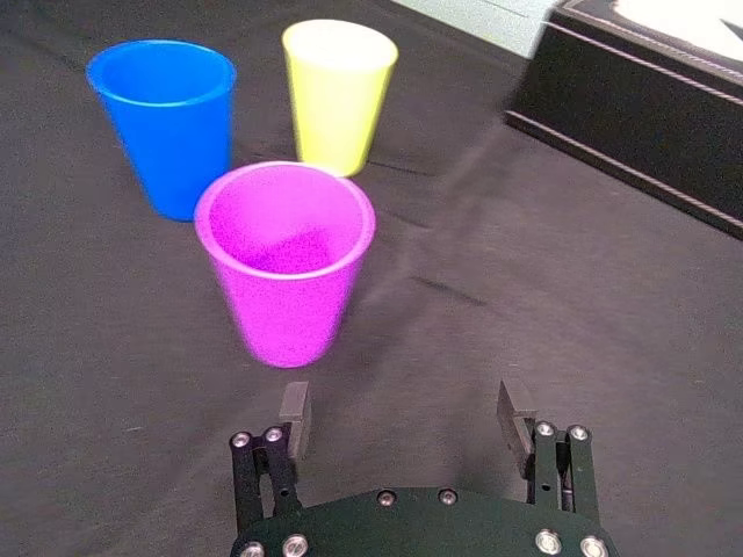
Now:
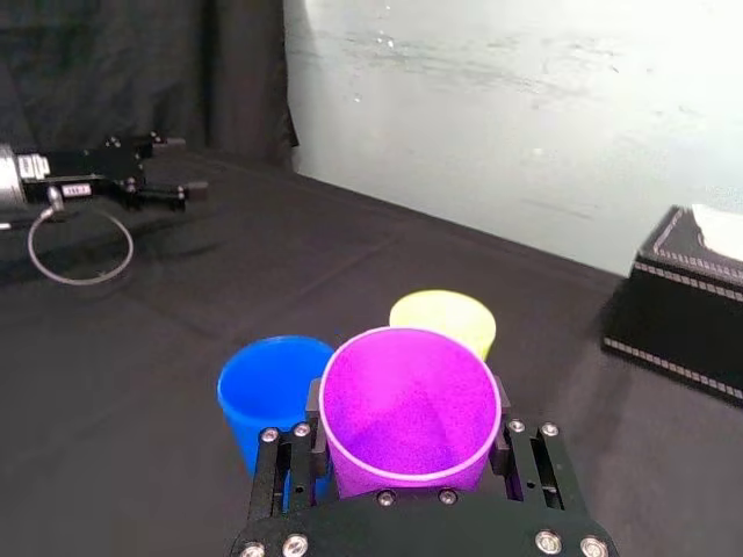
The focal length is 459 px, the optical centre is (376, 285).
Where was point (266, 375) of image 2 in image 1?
[152, 81]
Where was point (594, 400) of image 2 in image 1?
[488, 160]
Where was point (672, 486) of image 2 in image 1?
[536, 224]
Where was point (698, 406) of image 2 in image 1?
[576, 171]
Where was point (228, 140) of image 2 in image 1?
out of view
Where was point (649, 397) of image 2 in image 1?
[537, 161]
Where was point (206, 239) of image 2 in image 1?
out of view
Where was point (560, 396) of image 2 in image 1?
[457, 153]
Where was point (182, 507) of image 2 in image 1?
[75, 215]
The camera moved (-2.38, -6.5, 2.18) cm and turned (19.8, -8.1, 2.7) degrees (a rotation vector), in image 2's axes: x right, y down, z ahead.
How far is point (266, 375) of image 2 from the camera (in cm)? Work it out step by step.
Match in image 1: (152, 81)
Lens distortion: small
Corrected for the turn = (152, 81) rotated by (-19.8, 8.1, -2.7) degrees = (237, 265)
Shift in y = 265 - 375 = -110 px
Pixels from centre = 265 - 285 = -20 px
Depth = (focal length * move down - pixels from centre * move ahead) / shift = (459 * (-6.5) - (-20) * 2.18) / (-110) = (-2983.5 - (-43.6)) / (-110) = -2939.9 / (-110) = 26.7 cm
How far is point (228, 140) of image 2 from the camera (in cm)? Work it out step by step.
Match in image 1: out of view, so can't triangulate
Depth by eye ~ 96.6 cm
